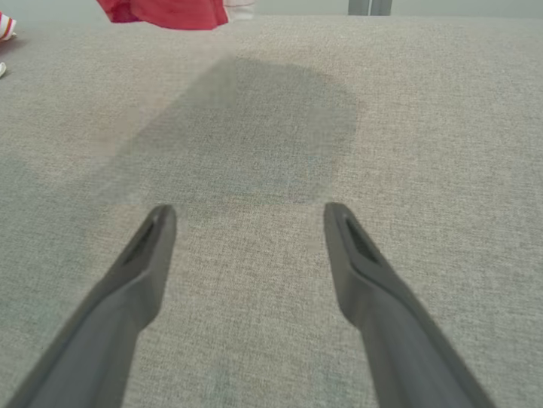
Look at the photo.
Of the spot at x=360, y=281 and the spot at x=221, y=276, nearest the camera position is the spot at x=360, y=281.
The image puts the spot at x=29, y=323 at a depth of 19.3 cm.
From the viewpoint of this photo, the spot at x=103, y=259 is 21.0 cm away.
